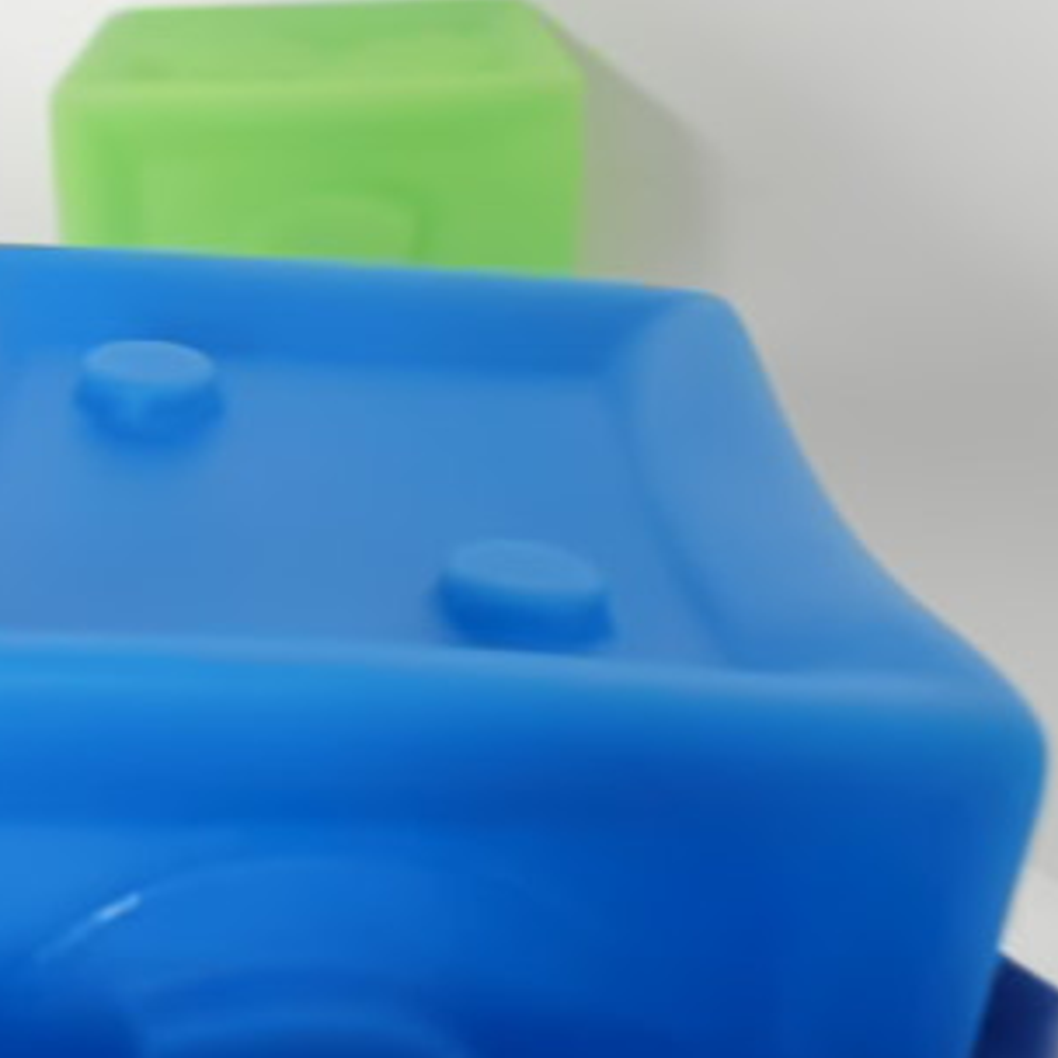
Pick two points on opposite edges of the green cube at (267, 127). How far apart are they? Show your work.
Physical size ≈ 5.3 cm
Endpoints: (53, 122), (578, 135)
Apparent size = √((578 − 53)² + (135 − 122)²) = 525 px
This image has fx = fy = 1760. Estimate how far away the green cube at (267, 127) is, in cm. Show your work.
Depth = focal length × physical size / apparent size = 1760 × 5.3 / 525 = 17.8 cm
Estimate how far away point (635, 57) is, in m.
0.227
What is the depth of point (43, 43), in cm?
22.7
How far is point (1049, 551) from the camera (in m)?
0.245
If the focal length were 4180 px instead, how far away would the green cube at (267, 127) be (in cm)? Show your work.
Depth = focal length × physical size / apparent size = 4180 × 5.3 / 525 = 42.2 cm
